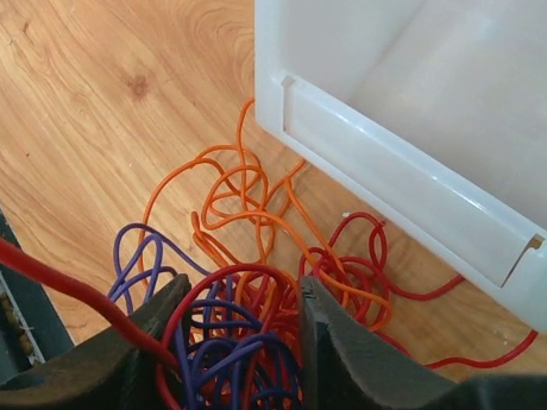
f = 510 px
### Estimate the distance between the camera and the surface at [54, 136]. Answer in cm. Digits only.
30.2

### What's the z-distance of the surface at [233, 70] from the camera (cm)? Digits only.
24.9

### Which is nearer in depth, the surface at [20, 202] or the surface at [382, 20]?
surface at [382, 20]

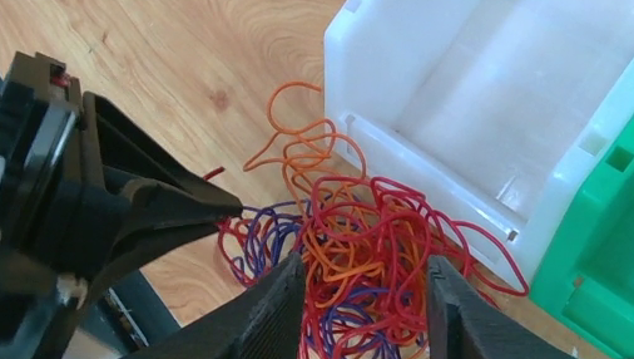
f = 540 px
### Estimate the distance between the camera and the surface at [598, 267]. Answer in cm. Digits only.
22.0

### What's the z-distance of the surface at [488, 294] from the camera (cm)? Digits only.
24.6

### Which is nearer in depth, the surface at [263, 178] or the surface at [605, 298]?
surface at [605, 298]

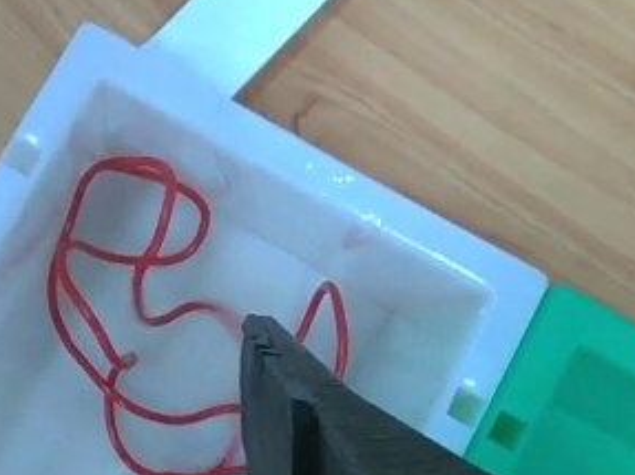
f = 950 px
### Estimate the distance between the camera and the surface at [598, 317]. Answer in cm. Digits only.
22.4

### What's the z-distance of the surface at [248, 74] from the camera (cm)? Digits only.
27.7

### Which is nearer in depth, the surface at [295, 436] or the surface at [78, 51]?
surface at [295, 436]

